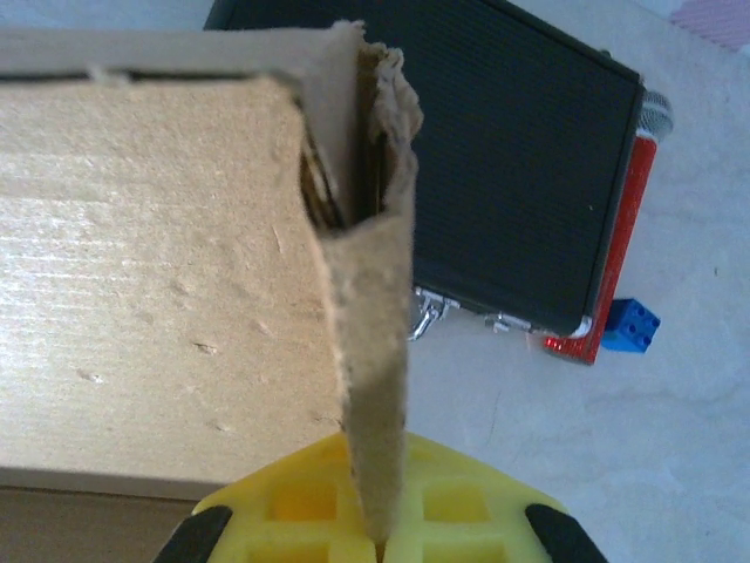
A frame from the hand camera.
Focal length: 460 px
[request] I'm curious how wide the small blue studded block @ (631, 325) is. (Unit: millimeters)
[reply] About 37 mm across.
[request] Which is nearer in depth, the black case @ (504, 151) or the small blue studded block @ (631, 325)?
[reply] The black case.
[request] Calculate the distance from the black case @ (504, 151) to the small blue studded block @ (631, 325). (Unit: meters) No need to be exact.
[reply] roughly 0.17 m
